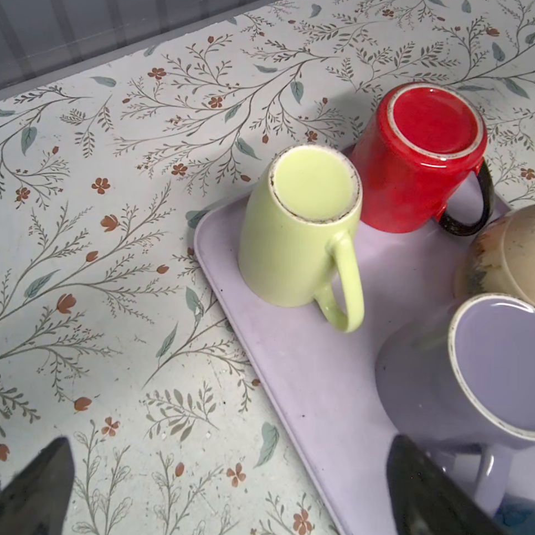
(1) To find the green mug near (303,206) in the image after spotting the handle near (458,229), should I look left or right?
Solution: left
(2) If I poke the left side of the green mug near (303,206), as seen in the image, does it move closer to the handle?
Solution: yes
(3) With y pointing up, when moving the mouse from the red mug near (422,145) to the handle, is the vertical offset negative or positive?
Solution: negative
(4) Measured horizontally, which side edge of the photo is a shorter distance from the red mug near (422,145): left or right?
Solution: right
(5) If a portrait-mode effect kept the foreground crisp and blurred the background, which of the handle or the green mug near (303,206) would end up blurrier?
Solution: the handle
(6) Which of the handle or the red mug near (422,145) has the larger y coordinate if y increases downward in the image?
Solution: the handle
